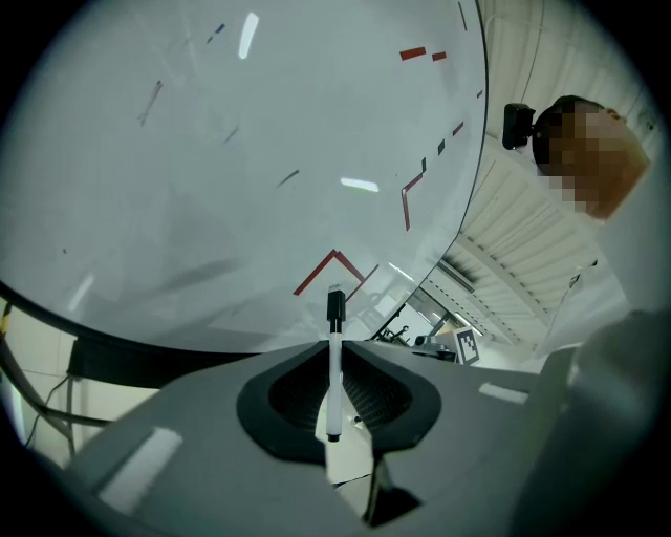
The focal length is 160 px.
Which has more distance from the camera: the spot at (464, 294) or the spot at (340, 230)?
The spot at (464, 294).
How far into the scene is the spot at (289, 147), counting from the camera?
4 inches.
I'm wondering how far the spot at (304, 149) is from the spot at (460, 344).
12 inches.
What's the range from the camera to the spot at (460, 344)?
7 inches.
